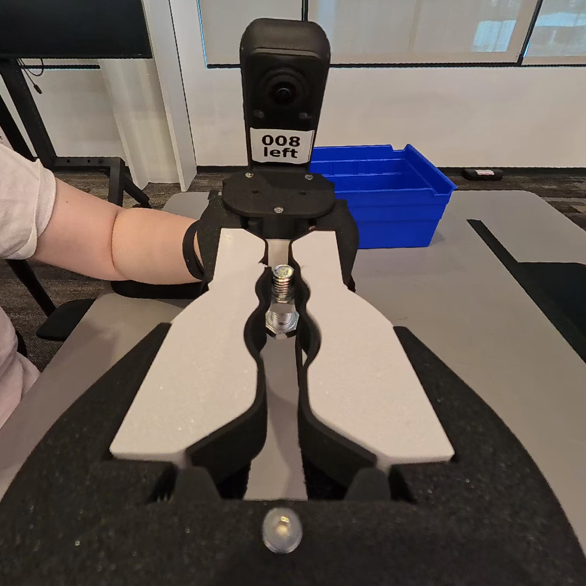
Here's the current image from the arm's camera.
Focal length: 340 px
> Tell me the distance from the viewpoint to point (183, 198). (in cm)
Around 70.2 cm
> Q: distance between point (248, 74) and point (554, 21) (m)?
Around 3.340 m
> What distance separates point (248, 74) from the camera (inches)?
Around 6.6 in
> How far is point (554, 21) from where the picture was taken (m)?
Around 2.368 m
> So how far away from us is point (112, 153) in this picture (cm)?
Around 272.7 cm
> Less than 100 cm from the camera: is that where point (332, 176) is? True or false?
True
